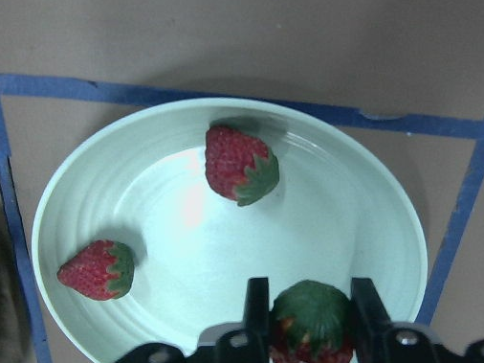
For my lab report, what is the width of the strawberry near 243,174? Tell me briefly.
Somewhere near 3.4 cm.
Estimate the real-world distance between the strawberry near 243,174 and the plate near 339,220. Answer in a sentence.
They're about 6.3 cm apart.
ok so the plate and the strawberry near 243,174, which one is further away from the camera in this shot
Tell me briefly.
the plate
